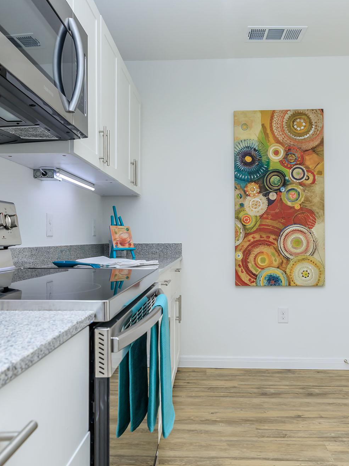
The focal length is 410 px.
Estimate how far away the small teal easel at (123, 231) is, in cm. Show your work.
Edges: (114, 205), (113, 258)
True size ≈ 37.7 cm
Size in pixels = sqrt((114 - 113)^2 + (258 - 205)^2) = 53 px
Distance from the camera = focal length * true size / size in pixels = 410 * 37.7 / 53 = 291.6 cm
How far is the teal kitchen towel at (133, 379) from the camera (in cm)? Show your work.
Edges: (136, 339), (132, 430)
True size ≈ 23.9 cm
Size in pixels = sqrt((136 - 132)^2 + (430 - 339)^2) = 91 px
Distance from the camera = focal length * true size / size in pixels = 410 * 23.9 / 91 = 107.7 cm
